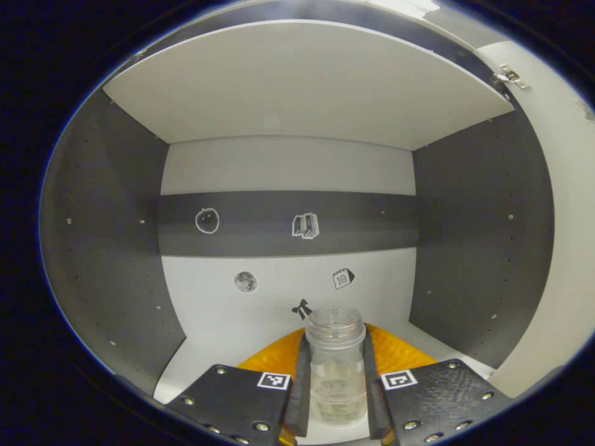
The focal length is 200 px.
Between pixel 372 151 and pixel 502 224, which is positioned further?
pixel 372 151

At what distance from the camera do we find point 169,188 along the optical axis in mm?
322

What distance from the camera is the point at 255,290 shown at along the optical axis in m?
0.330

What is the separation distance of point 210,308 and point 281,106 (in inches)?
15.87

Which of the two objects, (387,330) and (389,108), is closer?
(389,108)

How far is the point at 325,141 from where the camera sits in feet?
1.145

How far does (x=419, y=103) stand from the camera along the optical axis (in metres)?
0.179

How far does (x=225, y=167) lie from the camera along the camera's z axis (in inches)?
13.12

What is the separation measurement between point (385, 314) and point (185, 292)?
412mm

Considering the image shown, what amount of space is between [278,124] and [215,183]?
0.520 ft

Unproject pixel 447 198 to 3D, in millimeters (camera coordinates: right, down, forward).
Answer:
(257, -51, 268)

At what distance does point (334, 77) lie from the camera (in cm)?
16.1

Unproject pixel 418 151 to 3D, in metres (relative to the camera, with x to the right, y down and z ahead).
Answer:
(0.251, -0.179, 0.340)

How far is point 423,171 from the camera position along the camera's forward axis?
1.083ft

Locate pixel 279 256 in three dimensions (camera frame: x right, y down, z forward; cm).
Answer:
(-3.2, 6.4, 33.5)

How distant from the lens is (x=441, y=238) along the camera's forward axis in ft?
0.940

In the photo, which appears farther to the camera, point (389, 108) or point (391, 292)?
point (391, 292)

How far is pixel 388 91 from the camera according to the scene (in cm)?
17.1

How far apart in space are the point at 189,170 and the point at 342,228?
1.039 feet

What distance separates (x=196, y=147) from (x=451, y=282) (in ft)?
1.815

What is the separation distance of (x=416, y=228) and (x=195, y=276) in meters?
0.450
